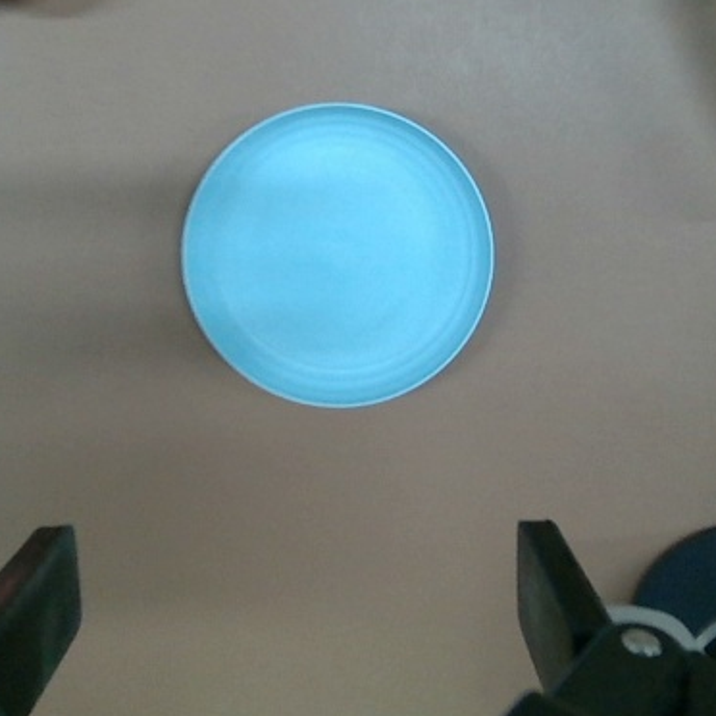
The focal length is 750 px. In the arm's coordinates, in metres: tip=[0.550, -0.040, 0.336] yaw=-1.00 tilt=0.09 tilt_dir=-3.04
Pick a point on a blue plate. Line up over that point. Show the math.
Blue plate: pixel (337, 243)
Going straight down, the gripper lands at: (349, 250)
Gap right in the image ≈ -0.008 m
Gap up in the image ≈ 0.005 m
Image right, in the arm's axes = (cos(yaw), sin(yaw)) = (cos(-1.00), sin(-1.00)) = (0.540, -0.841)
Image up, in the arm's axes = (-sin(yaw), cos(yaw)) = (0.841, 0.540)
Move = gap right × image right + gap up × image up = -0.008 × (0.540, -0.841) + 0.005 × (0.841, 0.540) = (0.000, 0.009) m
New position = tip + move = (0.550, -0.040) + (0.000, 0.009) = (0.550, -0.031) m
Distance to move = √(0.000² + 0.009²) = 0.009 m
Already lined up (within 0.02 m)? 0.009 < 0.02, so yes
